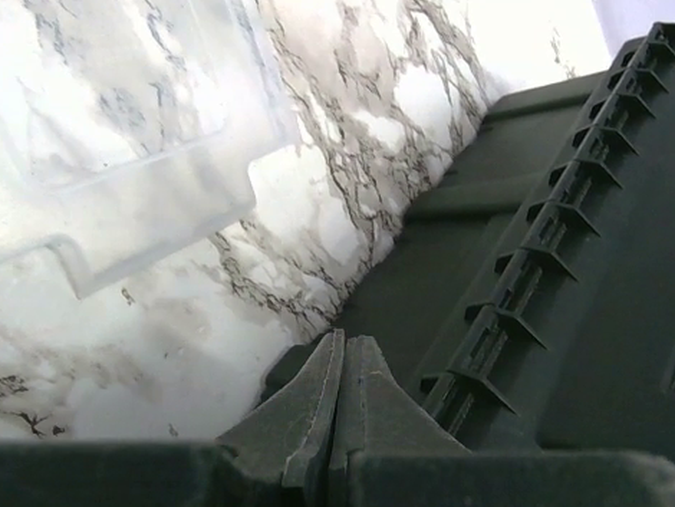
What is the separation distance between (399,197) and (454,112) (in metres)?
0.076

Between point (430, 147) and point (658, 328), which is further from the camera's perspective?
point (430, 147)

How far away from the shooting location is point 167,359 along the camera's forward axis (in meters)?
0.208

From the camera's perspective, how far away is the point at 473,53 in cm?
35.7

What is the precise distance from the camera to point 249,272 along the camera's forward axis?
23.5cm

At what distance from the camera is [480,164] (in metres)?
0.312

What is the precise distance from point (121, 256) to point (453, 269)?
0.433 ft

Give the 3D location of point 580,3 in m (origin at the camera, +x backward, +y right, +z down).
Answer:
(-0.480, 0.210, -0.216)

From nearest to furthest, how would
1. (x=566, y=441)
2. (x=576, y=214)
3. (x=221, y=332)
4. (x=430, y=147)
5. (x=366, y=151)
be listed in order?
1. (x=566, y=441)
2. (x=576, y=214)
3. (x=221, y=332)
4. (x=366, y=151)
5. (x=430, y=147)

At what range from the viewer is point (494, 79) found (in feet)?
1.236

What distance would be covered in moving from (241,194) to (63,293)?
7.8 cm

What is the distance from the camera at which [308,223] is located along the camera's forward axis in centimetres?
25.8

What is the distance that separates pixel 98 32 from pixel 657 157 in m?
0.205

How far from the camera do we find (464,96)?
1.150ft

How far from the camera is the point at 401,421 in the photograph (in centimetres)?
8.7

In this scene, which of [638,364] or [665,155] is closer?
[638,364]

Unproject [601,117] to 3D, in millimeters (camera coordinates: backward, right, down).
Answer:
(-223, 107, -55)

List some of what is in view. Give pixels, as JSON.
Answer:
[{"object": "clear plastic tray", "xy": [84, 115]}]
